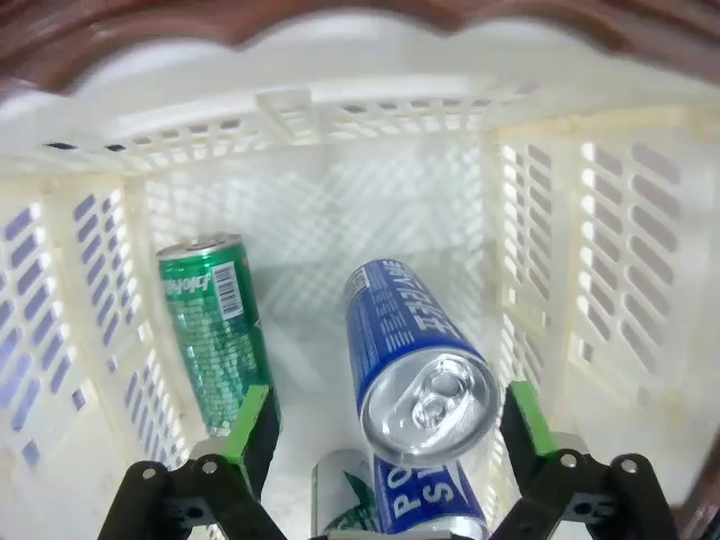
Point column 339, row 388 is farther from the camera than the blue-and-white can seen at column 423, row 381 by 14.2cm.
Point column 656, row 469 is farther from the camera than point column 618, row 510 by 3.2cm.
The green can seen at column 210, row 333 is farther from the camera than point column 84, row 363 by 4.4cm.
